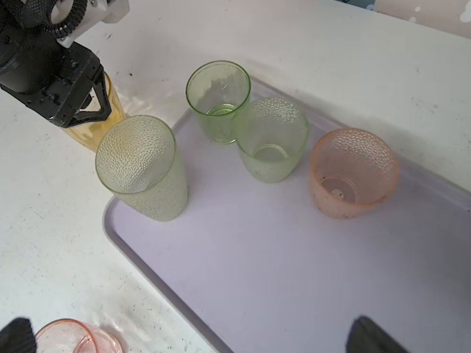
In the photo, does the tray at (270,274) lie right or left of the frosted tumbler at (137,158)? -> right
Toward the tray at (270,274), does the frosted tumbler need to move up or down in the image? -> down
